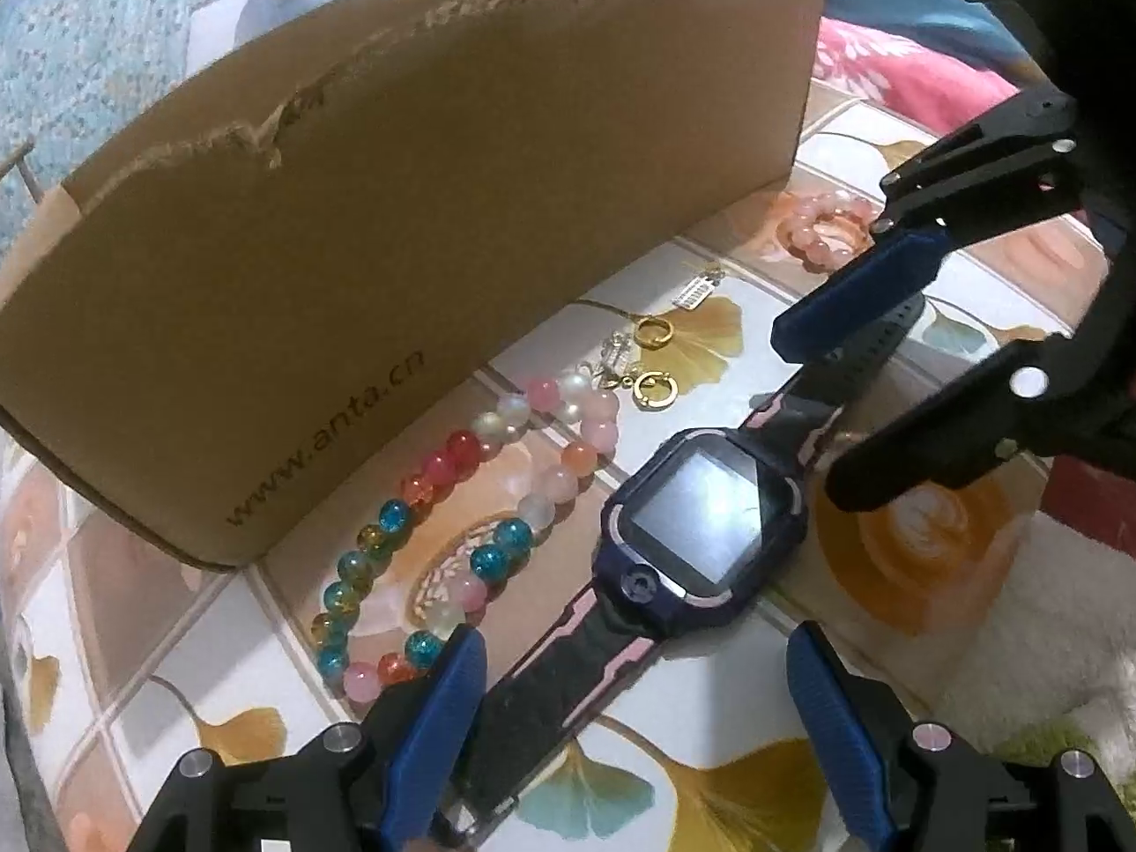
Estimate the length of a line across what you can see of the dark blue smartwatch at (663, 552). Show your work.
True span ≈ 4.2 cm
Edges: (609, 497), (731, 620)
Span in pixels = sqrt((731 - 609)^2 + (620 - 497)^2) = 173 px
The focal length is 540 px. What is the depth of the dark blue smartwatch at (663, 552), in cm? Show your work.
Distance = focal length * true span / span in pixels = 540 * 4.2 / 173 = 13.1 cm
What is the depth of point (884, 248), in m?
0.119
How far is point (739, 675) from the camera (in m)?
0.129
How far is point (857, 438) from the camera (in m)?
0.158
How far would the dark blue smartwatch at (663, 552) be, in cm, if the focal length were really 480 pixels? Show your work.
Distance = focal length * true span / span in pixels = 480 * 4.2 / 173 = 11.7 cm
